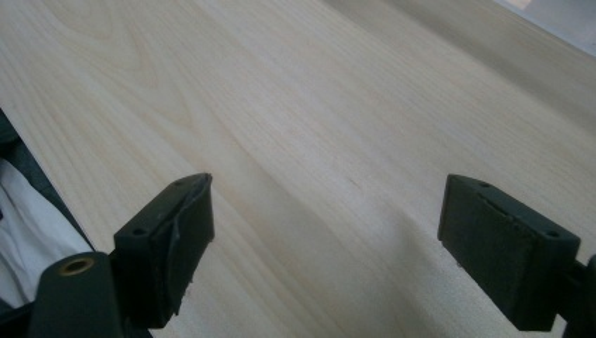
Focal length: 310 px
The distance from the camera to the point at (x=291, y=148) is 13 cm.
The point at (x=205, y=257) appears at a camera distance of 12 cm.
From where the picture was taken, the point at (x=197, y=311) is about 11 cm away.
